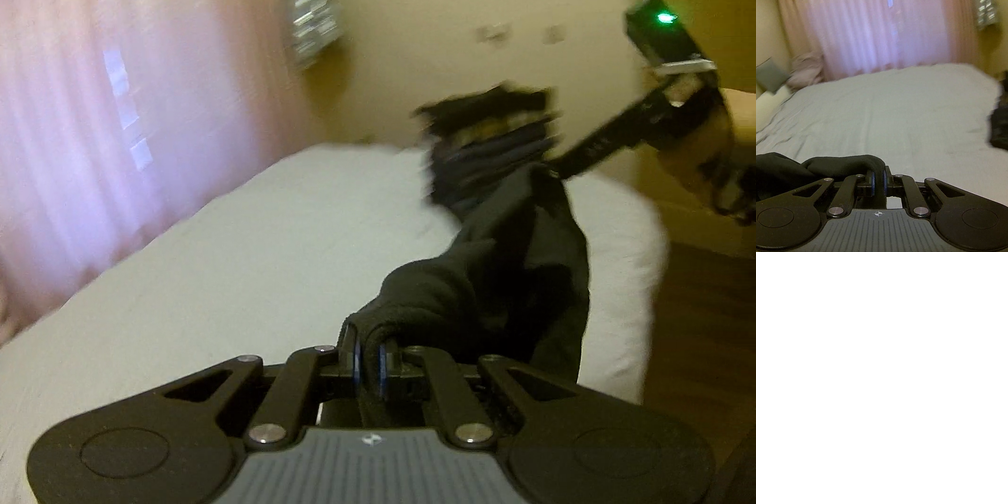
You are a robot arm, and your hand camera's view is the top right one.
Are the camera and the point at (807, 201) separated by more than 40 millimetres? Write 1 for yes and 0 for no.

1

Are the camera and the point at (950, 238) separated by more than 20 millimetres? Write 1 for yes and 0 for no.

1

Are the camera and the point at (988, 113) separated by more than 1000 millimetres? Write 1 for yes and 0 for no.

0

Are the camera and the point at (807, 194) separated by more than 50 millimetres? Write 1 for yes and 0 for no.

1

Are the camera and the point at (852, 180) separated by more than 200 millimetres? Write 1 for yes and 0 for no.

0

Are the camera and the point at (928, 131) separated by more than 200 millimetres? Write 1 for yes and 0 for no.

1

